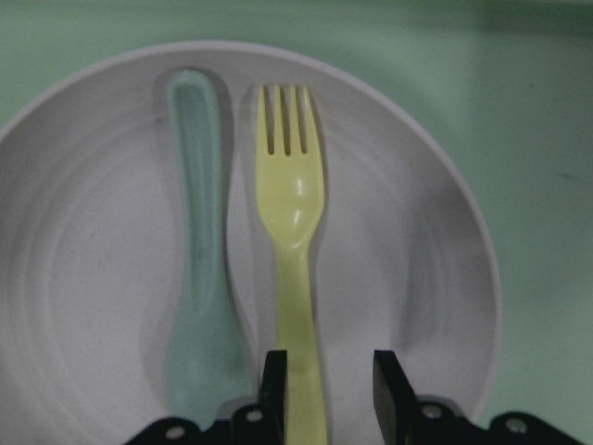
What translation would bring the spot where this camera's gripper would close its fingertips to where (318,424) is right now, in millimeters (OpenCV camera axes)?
(-4, 24, 16)

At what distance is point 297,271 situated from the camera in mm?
163

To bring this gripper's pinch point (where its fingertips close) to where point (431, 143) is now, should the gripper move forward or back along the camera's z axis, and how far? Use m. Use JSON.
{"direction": "back", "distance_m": 0.021}

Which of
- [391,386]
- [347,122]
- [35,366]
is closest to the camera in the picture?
[391,386]

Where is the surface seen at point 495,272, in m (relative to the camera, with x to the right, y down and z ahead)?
(0.067, 0.018, 0.148)

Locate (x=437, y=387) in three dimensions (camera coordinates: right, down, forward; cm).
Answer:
(5.5, 6.8, 17.3)

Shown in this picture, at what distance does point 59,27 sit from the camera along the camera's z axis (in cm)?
15.3

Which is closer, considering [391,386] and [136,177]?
[391,386]

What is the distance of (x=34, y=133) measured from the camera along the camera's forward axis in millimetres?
141

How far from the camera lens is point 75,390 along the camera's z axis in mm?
179

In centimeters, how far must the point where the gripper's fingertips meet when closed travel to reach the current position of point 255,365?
3.7

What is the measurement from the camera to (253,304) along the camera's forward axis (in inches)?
6.90

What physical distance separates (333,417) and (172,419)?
10.0cm

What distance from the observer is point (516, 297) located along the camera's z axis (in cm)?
18.1

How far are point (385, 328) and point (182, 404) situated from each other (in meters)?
0.089

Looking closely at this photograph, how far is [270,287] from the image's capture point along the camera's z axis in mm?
174

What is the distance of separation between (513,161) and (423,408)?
0.105 meters

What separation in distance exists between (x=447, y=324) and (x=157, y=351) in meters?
0.118

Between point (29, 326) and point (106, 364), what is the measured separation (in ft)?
0.110

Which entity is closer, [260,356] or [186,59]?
[186,59]

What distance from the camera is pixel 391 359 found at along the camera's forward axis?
0.148 meters

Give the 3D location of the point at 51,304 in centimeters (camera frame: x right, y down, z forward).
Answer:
(-10.1, 3.4, 17.1)

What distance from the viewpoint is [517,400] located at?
19.1cm

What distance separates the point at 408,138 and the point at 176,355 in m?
0.123

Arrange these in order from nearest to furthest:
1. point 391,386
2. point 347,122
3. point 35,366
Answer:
point 391,386
point 347,122
point 35,366

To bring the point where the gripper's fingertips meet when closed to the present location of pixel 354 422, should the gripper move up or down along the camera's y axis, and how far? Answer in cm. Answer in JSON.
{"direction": "down", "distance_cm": 2.9}

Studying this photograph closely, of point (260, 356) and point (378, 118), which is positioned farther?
point (260, 356)
